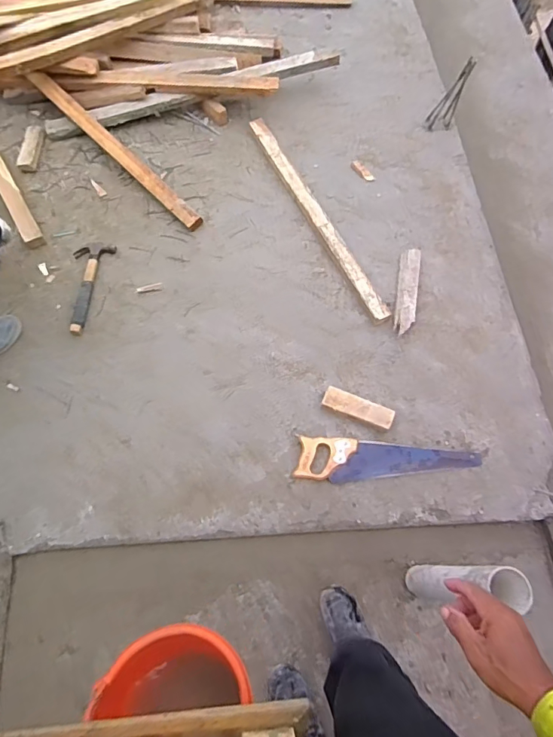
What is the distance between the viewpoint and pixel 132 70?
5.903 feet

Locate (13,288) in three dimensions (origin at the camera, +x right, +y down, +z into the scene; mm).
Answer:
(-889, -272, 1549)

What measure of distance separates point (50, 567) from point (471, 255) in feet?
5.365

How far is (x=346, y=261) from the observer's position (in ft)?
5.101

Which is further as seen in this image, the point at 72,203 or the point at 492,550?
the point at 72,203

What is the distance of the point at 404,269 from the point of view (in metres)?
1.563

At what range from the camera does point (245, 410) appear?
138.0 centimetres

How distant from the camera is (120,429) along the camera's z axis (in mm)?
1378

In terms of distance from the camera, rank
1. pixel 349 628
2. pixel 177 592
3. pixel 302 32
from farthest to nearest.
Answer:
pixel 302 32
pixel 177 592
pixel 349 628

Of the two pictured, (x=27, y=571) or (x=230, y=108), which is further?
(x=230, y=108)

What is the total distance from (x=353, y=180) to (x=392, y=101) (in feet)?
1.876

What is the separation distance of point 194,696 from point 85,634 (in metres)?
0.622

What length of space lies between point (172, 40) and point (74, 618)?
2134 millimetres

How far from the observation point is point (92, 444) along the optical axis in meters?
1.360

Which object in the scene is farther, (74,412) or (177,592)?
(74,412)

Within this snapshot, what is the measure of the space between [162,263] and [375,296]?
2.437ft

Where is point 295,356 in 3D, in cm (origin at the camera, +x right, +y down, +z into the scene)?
(6.1, -3.7, 144.8)

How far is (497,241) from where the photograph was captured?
5.403 ft

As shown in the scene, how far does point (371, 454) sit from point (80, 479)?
84.2 centimetres

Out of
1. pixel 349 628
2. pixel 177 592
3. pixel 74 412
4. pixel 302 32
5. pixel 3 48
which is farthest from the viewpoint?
pixel 302 32

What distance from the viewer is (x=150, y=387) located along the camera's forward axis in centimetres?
141.4

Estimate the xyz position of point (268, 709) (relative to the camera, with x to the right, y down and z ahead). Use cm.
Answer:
(-0.8, 35.7, 47.9)

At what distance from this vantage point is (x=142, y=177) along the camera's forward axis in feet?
5.523
